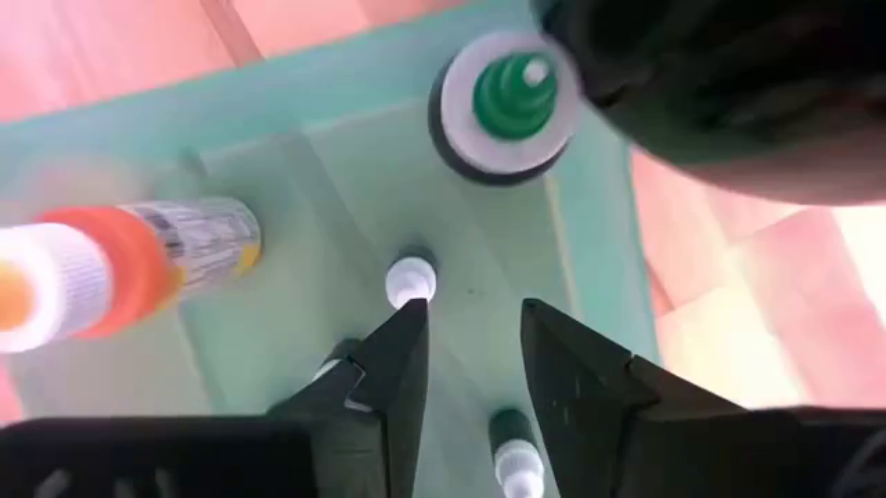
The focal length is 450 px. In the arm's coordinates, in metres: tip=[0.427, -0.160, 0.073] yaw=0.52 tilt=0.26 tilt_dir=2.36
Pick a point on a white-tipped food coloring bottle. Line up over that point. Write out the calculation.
White-tipped food coloring bottle: at (410, 281)
Where the gripper would land: (481, 271)
Gap right in the image ≈ -0.022 m
Gap up in the image ≈ 0.006 m (measured in the arm's xy plane; from this camera angle, the point appears below the landing spot)
Image right, in the arm's axes = (cos(yaw), sin(yaw)) = (cos(0.52), sin(0.52)) = (0.868, 0.497)
Image up, in the arm's axes = (-sin(yaw), cos(yaw)) = (-0.497, 0.868)
Move = gap right · image right + gap up · image up = -0.022 · (0.868, 0.497) + 0.006 · (-0.497, 0.868) = (-0.022, -0.006) m
Goal = tip + move = (0.427, -0.160) + (-0.022, -0.006) = (0.405, -0.166) m
Length of the move = √((-0.022)² + (-0.006)²) = 0.023 m
Lined up to begin with (within 0.02 m)? 0.023 ≥ 0.02, so no
